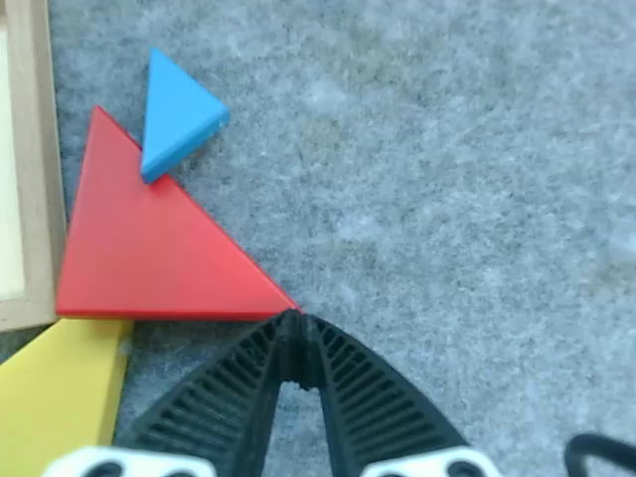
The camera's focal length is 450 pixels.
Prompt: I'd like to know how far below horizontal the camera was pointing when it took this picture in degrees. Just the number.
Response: 80

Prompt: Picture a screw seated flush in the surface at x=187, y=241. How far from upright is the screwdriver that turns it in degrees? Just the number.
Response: 12

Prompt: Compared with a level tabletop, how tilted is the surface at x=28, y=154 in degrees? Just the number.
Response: 32

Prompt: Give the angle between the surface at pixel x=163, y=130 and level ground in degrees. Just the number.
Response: 14

